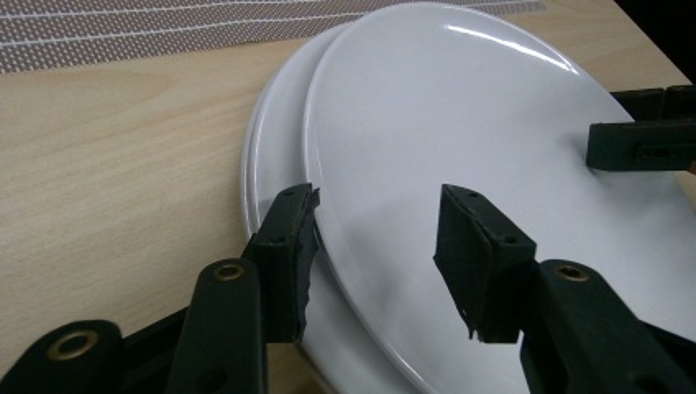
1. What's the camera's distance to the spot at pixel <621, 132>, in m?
0.170 metres
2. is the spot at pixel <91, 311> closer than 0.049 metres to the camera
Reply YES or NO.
NO
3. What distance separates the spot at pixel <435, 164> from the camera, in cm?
16.7 centimetres
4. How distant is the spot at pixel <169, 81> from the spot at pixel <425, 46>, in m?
0.125 metres
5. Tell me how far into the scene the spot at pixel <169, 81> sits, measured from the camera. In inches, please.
5.6 inches
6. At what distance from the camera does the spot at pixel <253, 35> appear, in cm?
17.0 centimetres
